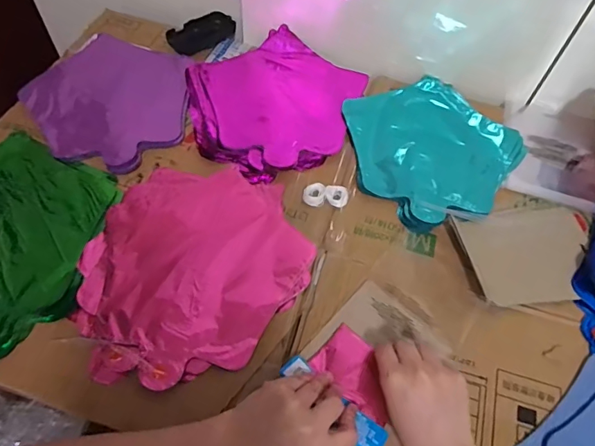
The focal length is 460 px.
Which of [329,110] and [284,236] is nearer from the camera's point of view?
[284,236]

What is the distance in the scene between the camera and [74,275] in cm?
49.7

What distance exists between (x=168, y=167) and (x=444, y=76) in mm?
438

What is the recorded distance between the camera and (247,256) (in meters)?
0.520

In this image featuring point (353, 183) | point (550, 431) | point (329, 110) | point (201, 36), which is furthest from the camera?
point (201, 36)

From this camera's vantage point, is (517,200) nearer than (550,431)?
No

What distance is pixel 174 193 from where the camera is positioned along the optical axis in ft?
1.838

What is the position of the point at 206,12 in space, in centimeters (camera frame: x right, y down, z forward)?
(-15.2, -34.8, 75.4)

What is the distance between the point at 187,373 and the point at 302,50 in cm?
50.2

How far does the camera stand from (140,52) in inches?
27.28

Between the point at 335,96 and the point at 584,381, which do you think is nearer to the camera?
the point at 584,381

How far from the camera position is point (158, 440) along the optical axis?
1.291 feet

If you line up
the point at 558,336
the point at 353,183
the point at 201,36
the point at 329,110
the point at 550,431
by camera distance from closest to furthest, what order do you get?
the point at 550,431 < the point at 558,336 < the point at 353,183 < the point at 329,110 < the point at 201,36

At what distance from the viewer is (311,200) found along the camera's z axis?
56.8 centimetres

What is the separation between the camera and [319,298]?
1.674 feet

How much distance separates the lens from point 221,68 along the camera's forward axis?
69.1 cm

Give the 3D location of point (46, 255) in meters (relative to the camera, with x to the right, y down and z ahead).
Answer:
(-0.276, 0.036, 0.501)

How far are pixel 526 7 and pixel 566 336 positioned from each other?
43.0 centimetres

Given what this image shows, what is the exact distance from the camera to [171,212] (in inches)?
21.38

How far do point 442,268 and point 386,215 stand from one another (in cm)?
9.2

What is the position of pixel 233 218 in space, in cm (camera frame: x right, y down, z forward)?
(-7.6, -0.5, 54.5)

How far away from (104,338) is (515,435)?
1.365ft

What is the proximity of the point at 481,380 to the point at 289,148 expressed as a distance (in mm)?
354
